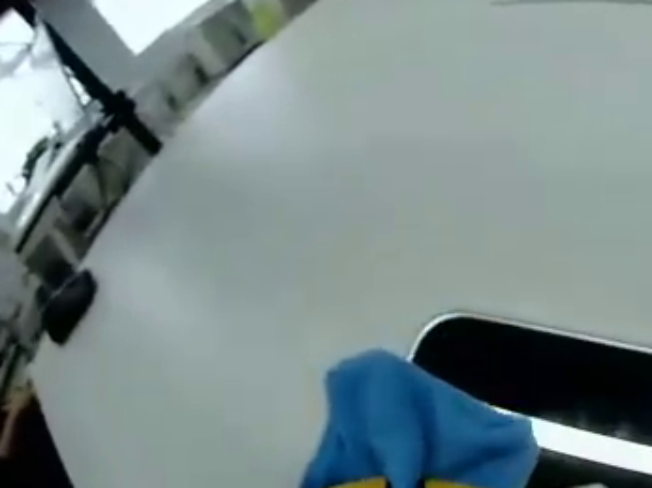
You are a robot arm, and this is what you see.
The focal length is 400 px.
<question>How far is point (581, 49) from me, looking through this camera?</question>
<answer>Approximately 0.230 m.</answer>
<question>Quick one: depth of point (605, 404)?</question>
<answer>Approximately 0.097 m.</answer>
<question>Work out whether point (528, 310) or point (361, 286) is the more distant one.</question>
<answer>Point (361, 286).</answer>
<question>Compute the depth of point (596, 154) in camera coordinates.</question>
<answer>Approximately 0.167 m.</answer>
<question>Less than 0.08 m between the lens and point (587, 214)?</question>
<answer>No.</answer>
